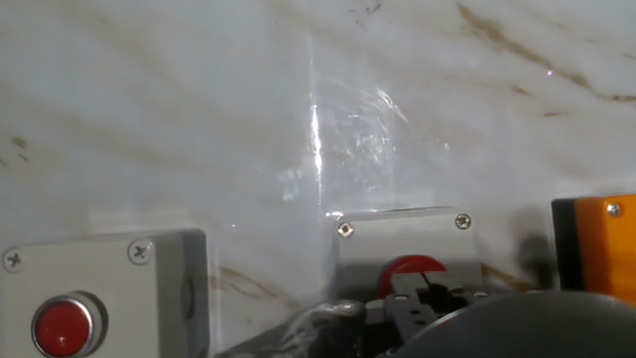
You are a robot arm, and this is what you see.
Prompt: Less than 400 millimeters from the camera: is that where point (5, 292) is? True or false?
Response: True

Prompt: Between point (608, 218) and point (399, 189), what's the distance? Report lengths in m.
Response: 0.117 meters

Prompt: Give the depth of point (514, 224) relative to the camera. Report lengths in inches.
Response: 12.2 inches

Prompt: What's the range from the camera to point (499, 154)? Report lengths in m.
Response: 0.313 meters

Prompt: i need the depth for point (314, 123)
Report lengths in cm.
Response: 32.1 centimeters

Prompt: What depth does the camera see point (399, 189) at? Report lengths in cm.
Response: 31.6 centimeters

